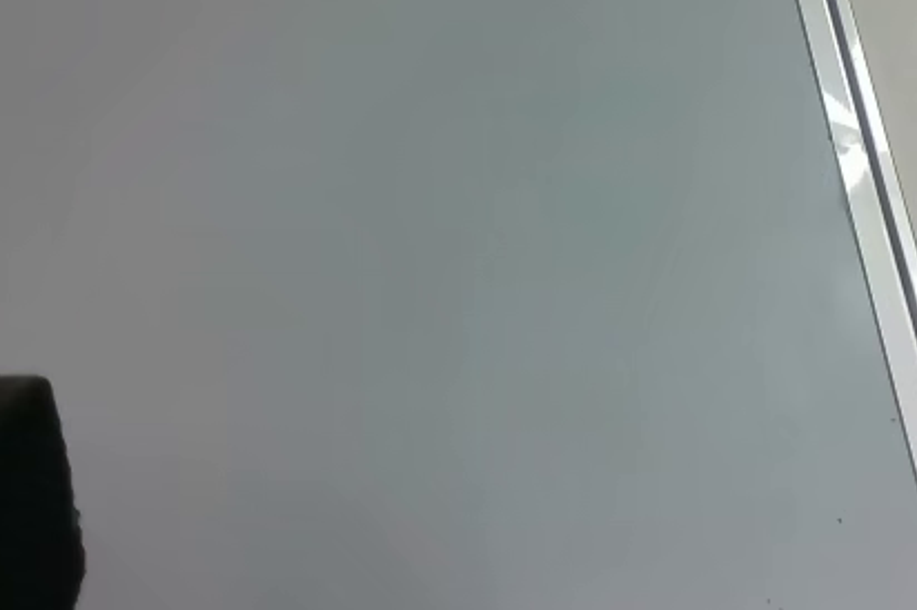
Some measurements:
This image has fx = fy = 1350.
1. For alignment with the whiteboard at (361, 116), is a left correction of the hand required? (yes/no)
yes
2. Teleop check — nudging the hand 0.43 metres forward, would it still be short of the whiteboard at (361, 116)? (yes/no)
no
